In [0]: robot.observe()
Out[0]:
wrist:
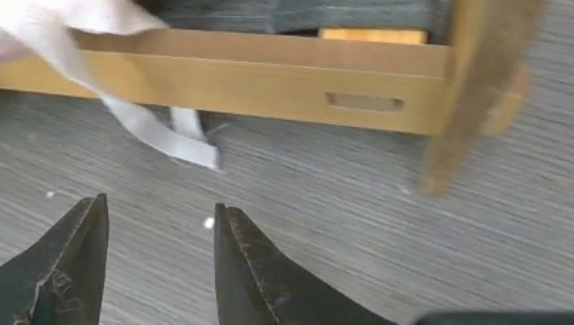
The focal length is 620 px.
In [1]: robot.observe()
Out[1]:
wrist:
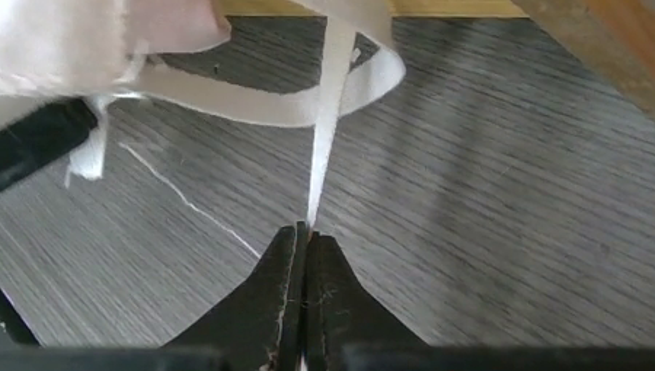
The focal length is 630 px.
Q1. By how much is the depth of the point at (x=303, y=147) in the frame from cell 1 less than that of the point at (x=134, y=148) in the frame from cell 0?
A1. 2.4 in

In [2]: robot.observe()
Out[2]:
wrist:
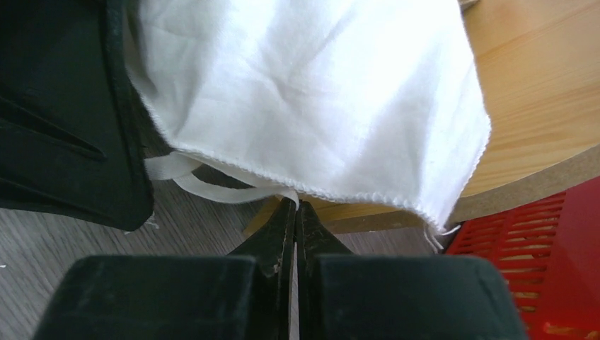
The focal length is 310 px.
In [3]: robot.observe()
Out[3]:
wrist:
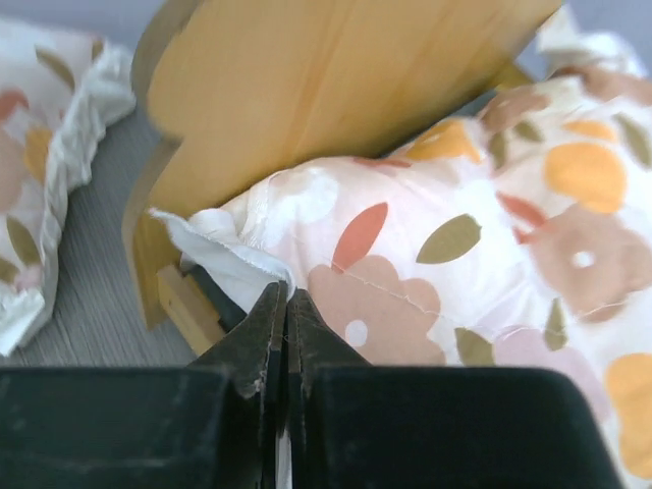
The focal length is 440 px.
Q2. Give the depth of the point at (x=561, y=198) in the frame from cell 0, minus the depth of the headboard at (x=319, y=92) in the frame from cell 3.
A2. 2.5 in

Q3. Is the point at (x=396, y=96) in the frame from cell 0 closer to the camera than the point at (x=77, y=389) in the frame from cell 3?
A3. nope

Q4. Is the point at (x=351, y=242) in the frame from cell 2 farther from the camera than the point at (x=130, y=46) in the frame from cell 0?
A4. yep

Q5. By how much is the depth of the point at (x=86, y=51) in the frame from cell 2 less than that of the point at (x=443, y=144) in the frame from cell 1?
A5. 4.2 in

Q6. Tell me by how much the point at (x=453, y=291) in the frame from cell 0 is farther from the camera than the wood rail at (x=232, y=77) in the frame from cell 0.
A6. around 2.4 in

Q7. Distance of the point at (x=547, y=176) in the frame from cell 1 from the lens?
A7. around 6.6 in

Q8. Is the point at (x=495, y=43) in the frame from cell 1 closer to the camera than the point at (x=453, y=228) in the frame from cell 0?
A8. yep

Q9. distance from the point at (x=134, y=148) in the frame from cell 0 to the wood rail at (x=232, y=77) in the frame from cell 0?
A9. around 4.3 in

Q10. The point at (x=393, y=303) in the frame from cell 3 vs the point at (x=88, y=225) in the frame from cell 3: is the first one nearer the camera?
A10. yep

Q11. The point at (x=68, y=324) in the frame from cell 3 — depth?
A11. around 11.5 in

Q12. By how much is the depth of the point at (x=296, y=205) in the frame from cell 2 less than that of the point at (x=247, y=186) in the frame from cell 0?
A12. 5.5 in

